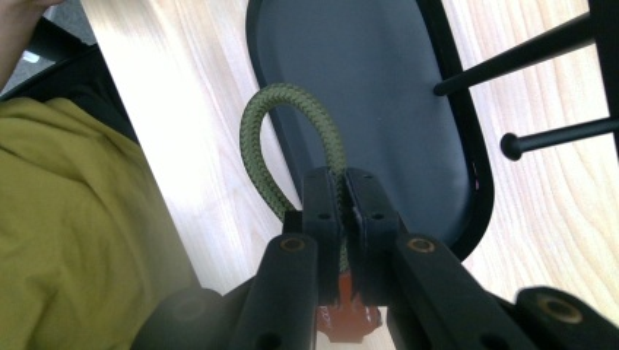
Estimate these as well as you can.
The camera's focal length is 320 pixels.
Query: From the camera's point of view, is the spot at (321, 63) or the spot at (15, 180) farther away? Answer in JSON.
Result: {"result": "spot at (15, 180)"}
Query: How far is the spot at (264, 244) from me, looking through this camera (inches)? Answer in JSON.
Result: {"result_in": 12}
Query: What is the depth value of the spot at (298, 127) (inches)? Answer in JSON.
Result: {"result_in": 11}
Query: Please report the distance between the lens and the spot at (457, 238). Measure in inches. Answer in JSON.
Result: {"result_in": 11}
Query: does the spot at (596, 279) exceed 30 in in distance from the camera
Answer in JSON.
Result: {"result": false}
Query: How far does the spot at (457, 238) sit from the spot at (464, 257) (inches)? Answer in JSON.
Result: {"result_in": 1}
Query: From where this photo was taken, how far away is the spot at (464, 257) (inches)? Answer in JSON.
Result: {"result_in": 10}
